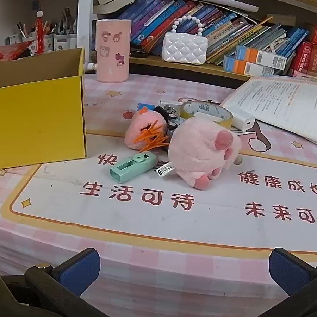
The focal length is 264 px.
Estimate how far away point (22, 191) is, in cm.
28.6
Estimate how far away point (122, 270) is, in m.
0.241
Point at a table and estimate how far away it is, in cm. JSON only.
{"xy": [158, 264], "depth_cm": 24.2}
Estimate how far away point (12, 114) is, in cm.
27.0
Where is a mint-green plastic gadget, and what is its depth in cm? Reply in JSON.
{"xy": [134, 164], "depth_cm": 33.3}
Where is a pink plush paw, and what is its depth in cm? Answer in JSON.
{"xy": [203, 151], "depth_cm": 30.5}
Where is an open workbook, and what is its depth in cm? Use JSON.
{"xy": [295, 109], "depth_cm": 52.1}
